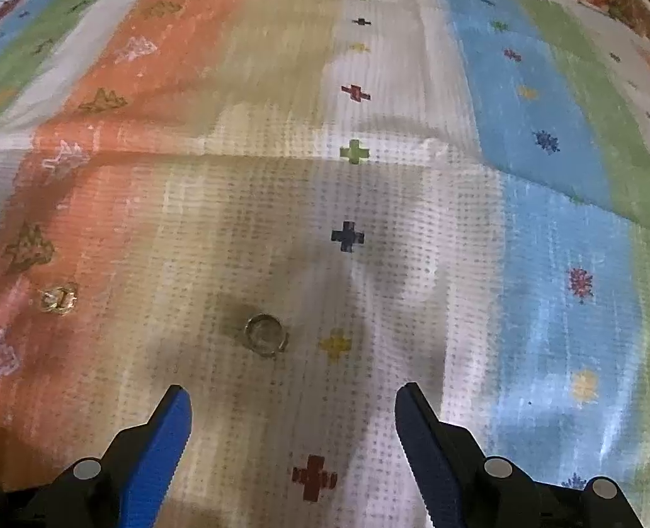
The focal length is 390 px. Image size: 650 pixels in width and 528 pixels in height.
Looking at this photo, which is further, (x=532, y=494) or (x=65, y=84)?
(x=65, y=84)

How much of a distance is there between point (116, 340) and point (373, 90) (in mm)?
219

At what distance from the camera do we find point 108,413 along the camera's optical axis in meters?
0.15

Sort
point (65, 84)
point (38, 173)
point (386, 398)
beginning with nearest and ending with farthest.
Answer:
1. point (386, 398)
2. point (38, 173)
3. point (65, 84)

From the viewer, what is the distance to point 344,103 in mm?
236

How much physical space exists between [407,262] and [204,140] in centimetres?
13.9

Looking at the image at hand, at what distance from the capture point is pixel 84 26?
0.962ft

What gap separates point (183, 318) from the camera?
17.5cm

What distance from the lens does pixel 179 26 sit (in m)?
0.28

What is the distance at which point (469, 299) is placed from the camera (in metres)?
0.18

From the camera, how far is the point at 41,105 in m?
0.24

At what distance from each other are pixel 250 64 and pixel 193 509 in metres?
0.28

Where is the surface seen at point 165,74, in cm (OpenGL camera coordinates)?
(-11.7, 14.7, -25.2)

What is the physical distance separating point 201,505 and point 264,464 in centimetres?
3.5

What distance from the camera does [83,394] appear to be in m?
0.15

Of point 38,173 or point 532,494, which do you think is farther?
point 38,173

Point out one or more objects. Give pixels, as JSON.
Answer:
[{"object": "ring", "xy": [263, 333]}]

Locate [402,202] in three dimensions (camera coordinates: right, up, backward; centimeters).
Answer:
(4.1, 3.3, -20.2)
